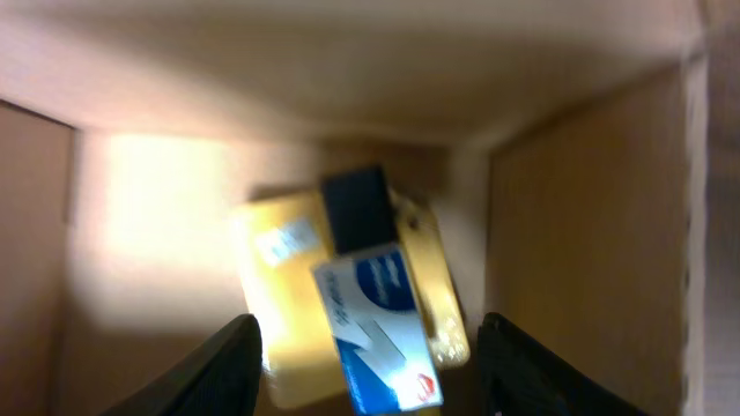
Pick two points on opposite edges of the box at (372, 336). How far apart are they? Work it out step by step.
Real span ≈ 2.8 cm
Endpoints: (336, 347), (421, 322)
Apparent span = sqrt((421 - 336)^2 + (347 - 322)^2) = 89 px
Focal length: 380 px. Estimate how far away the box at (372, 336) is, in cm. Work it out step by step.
Depth = focal length * real span / apparent span = 380 * 2.8 / 89 = 12.0 cm
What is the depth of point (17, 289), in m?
0.137
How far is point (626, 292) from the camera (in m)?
0.081
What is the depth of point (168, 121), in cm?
14.3
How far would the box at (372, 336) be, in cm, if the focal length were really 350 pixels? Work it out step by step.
Depth = focal length * real span / apparent span = 350 * 2.8 / 89 = 11.0 cm
